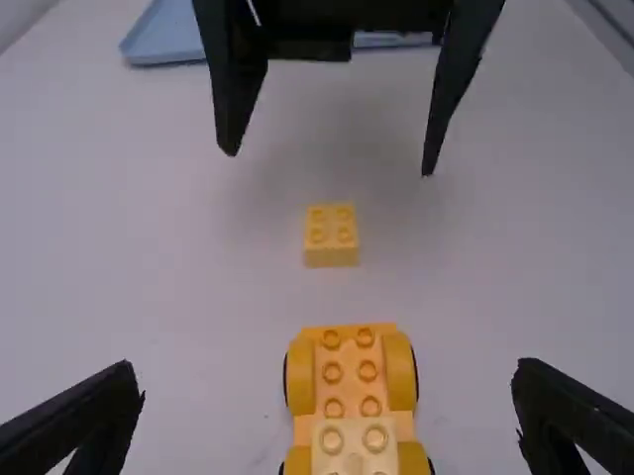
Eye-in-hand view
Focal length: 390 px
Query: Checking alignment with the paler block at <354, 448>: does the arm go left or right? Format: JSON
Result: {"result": "right"}
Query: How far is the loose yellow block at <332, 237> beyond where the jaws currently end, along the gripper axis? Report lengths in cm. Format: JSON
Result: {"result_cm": 13.6}
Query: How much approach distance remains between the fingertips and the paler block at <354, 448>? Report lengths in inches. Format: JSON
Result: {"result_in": 0.9}
